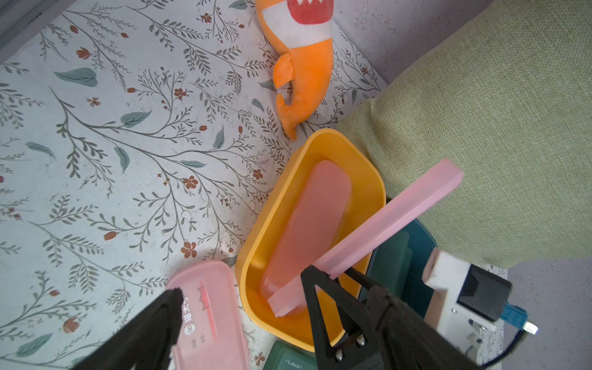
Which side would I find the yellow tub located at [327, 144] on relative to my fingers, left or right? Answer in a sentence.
In the photo, the yellow tub located at [327, 144] is found to the right of the gripper.
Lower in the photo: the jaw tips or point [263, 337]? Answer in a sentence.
Point [263, 337] is lower in the photo.
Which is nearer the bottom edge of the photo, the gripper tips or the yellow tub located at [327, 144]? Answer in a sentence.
The gripper tips are nearer the bottom of the photo than the yellow tub located at [327, 144].
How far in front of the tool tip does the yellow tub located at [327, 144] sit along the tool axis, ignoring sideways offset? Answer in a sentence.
The remaining forward travel before the fingers are even with the yellow tub located at [327, 144] is 22.8 cm.
